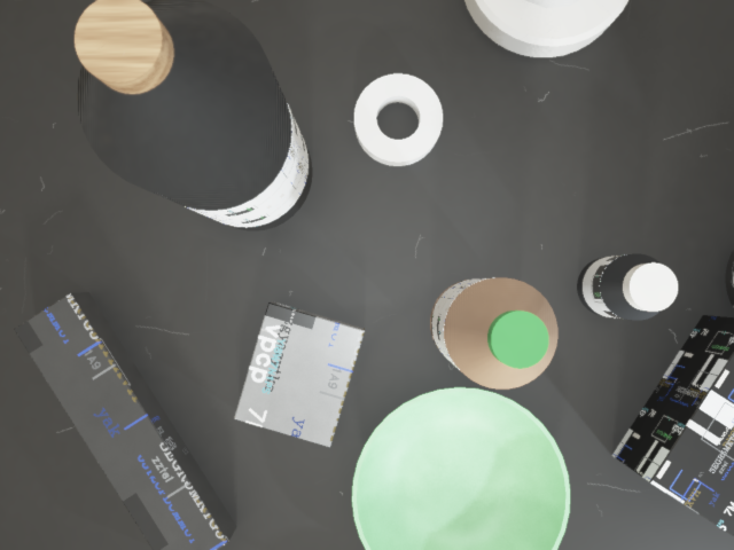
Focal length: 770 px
Checking: how far is the bowl at pixel (461, 477) from my camera right now (inches)?
22.3 inches
Please report the distance between the lens and point (411, 515). Use inches.
22.3 inches
Looking at this photo, is point (151, 537) farther from the camera than the bottle at pixel (190, 110)?
Yes
Find the real distance, not the image one, between the bowl at pixel (461, 477) and the bottle at pixel (190, 110). Use inches.
14.5 inches
Please tell me the depth of point (502, 426) as seen from the camera. Use inches.
22.0 inches
Camera distance of point (427, 462) (inches)?
22.3 inches
